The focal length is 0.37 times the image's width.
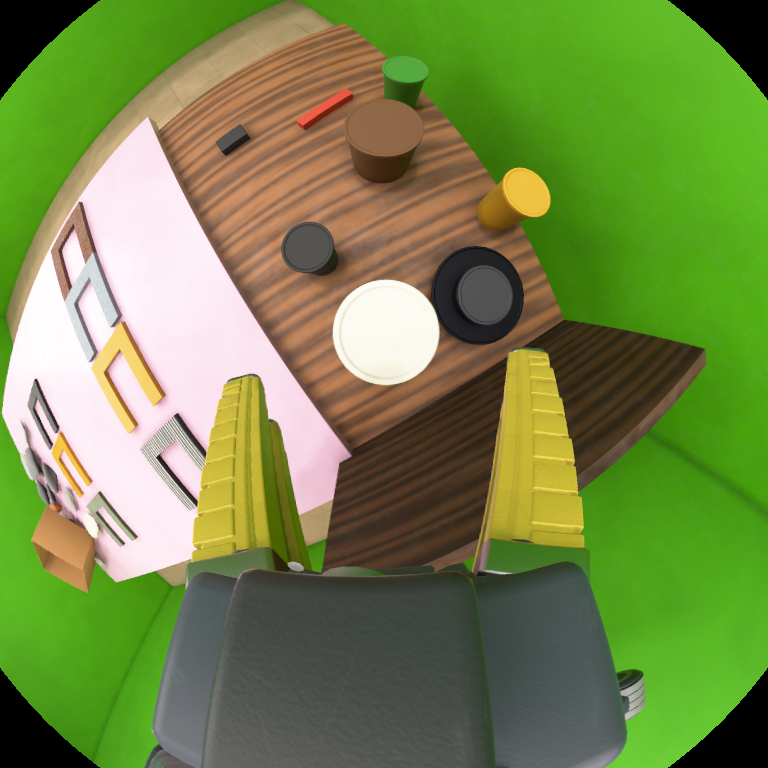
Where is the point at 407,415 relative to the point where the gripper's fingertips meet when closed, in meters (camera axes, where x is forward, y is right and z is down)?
(0.576, 0.059, 0.074)

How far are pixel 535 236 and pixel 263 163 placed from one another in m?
1.197

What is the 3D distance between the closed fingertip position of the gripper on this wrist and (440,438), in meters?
0.433

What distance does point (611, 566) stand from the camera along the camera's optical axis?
2.095 feet

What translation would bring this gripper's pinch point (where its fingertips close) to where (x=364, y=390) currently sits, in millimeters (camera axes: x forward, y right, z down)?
(553, -48, 10)

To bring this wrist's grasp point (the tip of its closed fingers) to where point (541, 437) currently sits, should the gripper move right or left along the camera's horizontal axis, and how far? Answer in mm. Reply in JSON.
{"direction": "right", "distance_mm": 47}

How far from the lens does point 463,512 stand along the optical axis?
1.155ft

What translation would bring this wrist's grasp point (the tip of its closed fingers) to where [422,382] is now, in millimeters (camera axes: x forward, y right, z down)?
(554, 94, -10)

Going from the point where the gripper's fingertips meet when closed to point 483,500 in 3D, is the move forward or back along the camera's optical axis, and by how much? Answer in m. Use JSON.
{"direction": "forward", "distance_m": 0.203}

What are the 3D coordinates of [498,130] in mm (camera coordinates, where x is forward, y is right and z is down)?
(798, 475, -1052)

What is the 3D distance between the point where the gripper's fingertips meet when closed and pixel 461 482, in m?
0.320

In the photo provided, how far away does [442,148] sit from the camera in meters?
0.537

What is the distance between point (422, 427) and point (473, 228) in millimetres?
490

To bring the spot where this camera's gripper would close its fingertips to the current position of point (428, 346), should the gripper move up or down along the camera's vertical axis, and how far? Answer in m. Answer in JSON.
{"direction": "up", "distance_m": 0.038}

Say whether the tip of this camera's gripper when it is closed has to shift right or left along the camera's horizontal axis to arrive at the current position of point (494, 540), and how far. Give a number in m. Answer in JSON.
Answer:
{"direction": "right", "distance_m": 0.023}

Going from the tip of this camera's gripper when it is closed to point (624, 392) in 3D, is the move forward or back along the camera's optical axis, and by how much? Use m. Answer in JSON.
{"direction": "forward", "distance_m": 0.184}

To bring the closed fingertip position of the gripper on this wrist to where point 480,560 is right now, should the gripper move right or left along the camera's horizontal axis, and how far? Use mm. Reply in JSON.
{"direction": "right", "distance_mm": 19}

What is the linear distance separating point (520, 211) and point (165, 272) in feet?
2.717

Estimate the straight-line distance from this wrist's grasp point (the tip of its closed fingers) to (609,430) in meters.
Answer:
0.345

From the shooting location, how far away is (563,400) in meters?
0.418
